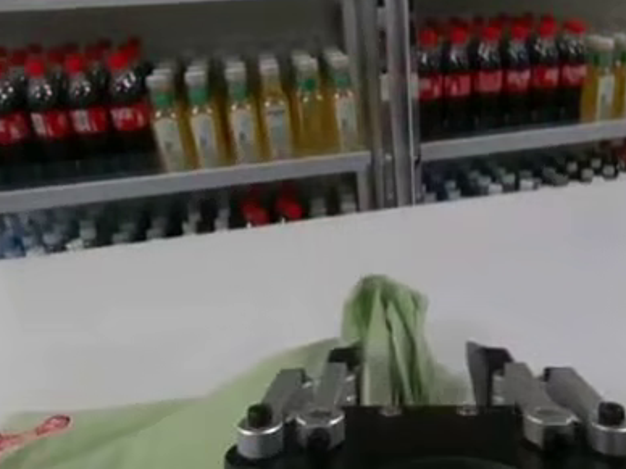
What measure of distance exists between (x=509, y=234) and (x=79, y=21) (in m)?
1.15

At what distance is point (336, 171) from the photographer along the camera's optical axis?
1.13 m

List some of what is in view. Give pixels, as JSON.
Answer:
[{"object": "shirt", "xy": [162, 431]}]

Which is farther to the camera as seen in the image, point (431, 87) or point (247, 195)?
point (247, 195)

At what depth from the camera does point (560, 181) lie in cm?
127.7

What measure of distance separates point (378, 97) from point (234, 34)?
48.0cm

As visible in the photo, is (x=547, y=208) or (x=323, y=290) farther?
(x=547, y=208)

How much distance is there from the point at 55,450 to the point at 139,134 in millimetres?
873

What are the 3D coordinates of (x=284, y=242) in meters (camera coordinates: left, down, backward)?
(0.028, 0.009, -0.583)

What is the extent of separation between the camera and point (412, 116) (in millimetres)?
1026

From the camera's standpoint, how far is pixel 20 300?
52.6 centimetres

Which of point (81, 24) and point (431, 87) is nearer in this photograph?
point (431, 87)

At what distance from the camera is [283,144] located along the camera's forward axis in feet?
3.71

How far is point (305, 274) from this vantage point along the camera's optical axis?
51.0 centimetres

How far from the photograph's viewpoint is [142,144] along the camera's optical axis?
111.6 cm

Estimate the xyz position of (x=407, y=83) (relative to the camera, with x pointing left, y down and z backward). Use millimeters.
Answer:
(-181, -289, -998)

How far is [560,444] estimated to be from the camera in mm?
153

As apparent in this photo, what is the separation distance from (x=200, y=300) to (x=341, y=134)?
720 millimetres
